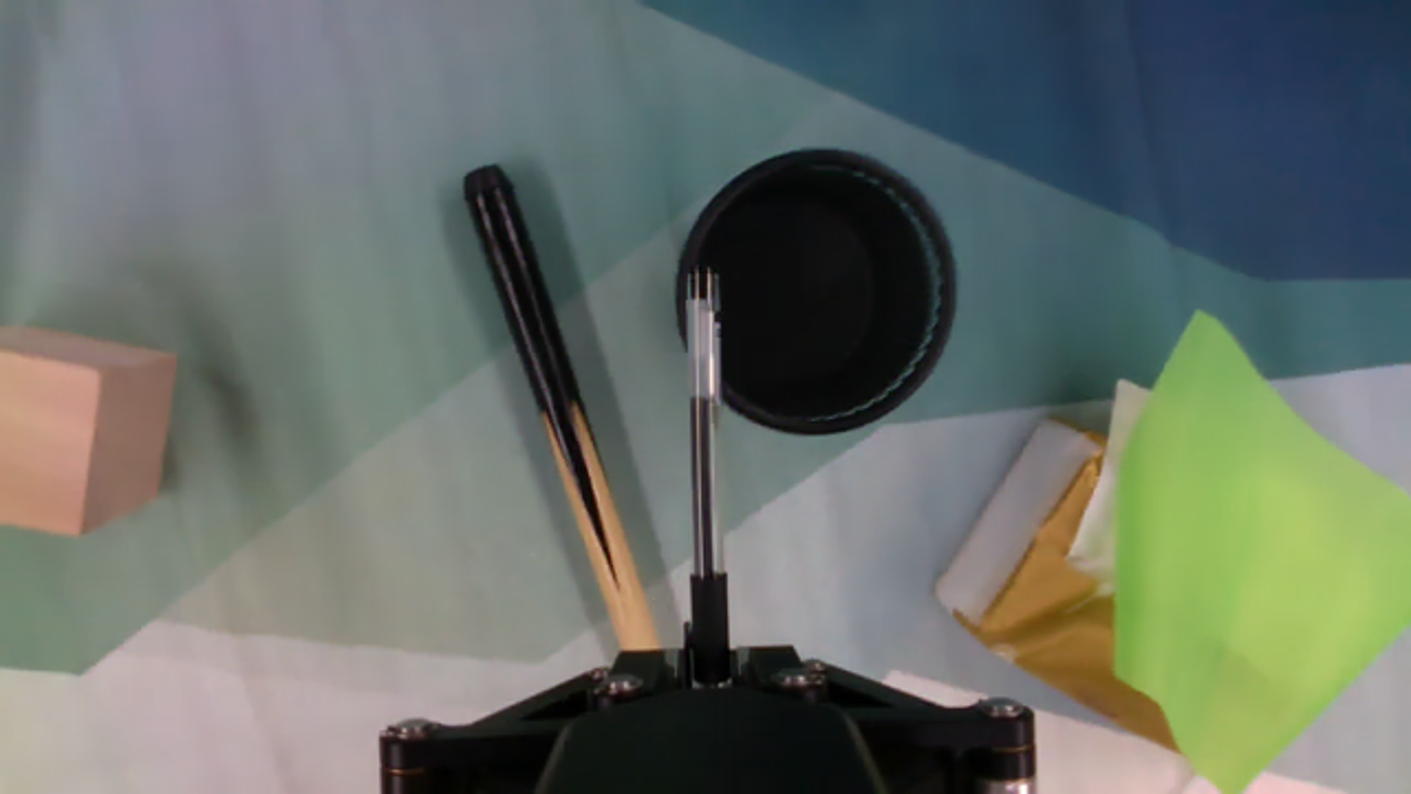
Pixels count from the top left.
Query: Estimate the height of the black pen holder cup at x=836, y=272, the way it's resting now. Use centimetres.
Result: Approx. 9.4 cm
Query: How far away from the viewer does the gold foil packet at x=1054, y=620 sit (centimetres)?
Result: Approx. 38.3 cm
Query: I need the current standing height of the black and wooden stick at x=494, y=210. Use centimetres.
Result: Approx. 1.7 cm
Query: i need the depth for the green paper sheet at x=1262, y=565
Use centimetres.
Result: Approx. 38.4 cm
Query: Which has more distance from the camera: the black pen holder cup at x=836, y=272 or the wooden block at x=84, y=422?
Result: The black pen holder cup
